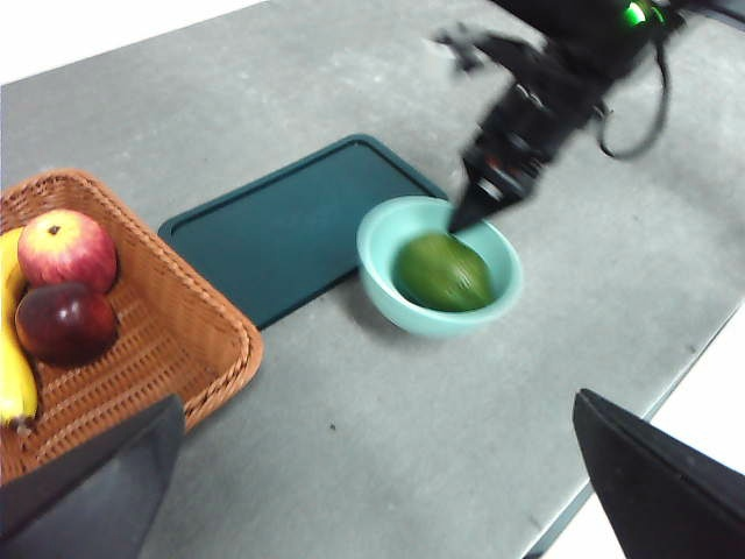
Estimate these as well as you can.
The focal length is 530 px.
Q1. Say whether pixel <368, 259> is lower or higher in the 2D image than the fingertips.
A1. Higher.

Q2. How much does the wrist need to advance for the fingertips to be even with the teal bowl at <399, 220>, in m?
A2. 0.333

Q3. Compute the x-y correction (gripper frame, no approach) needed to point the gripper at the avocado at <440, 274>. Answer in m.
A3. right: 0.046 and down: 0.073

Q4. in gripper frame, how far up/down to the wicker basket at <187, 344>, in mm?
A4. down: 128

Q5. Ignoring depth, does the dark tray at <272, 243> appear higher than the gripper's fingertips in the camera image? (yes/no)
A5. Yes.

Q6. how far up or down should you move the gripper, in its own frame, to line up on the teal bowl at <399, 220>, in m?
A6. down: 0.039

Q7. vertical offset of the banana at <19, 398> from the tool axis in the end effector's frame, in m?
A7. down: 0.135

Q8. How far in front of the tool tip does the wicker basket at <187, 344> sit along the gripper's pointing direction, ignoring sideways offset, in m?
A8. 0.279

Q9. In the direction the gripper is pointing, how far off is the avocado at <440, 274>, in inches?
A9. 11.5

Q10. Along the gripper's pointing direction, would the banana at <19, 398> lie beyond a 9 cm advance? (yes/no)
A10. Yes.

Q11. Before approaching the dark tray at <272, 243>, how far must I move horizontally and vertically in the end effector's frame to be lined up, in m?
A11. left: 0.107 and down: 0.076

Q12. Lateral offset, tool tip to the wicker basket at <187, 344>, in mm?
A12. left: 158

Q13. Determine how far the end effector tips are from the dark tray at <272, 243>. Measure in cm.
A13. 41.0

